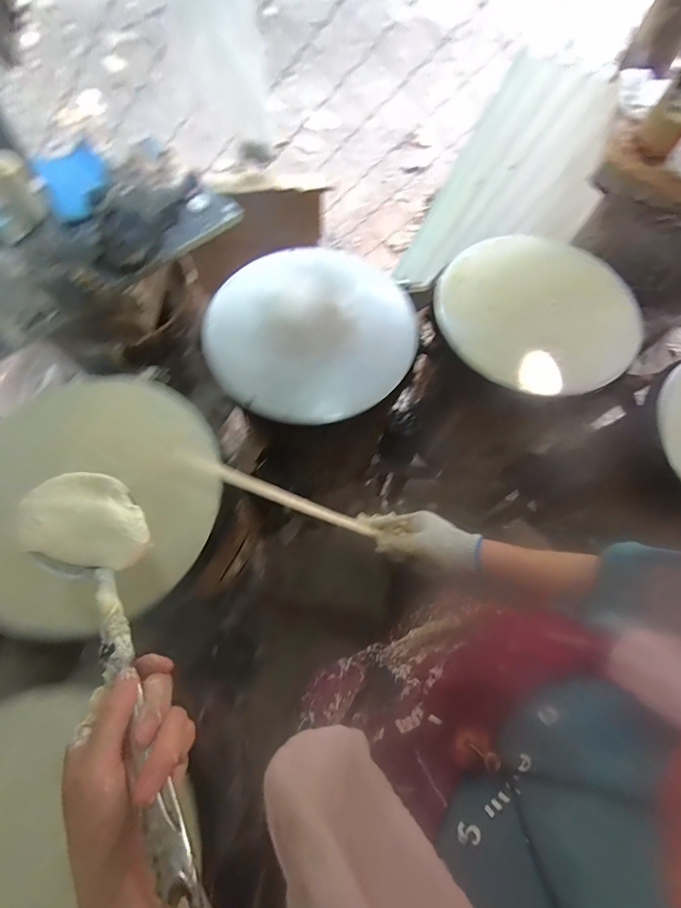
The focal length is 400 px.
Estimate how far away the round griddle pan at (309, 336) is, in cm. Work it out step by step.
Edges: (200, 336), (419, 336)
Physical size ≈ 40.7 cm
Apparent size = 419 - 200 = 219 px
Depth = focal length · physical size / apparent size = 400 · 40.7 / 219 = 74.3 cm
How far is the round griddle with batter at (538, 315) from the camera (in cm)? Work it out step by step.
Edges: (433, 315), (641, 315)
Physical size ≈ 40.1 cm
Apparent size = 641 - 433 = 208 px
Depth = focal length · physical size / apparent size = 400 · 40.1 / 208 = 77.1 cm
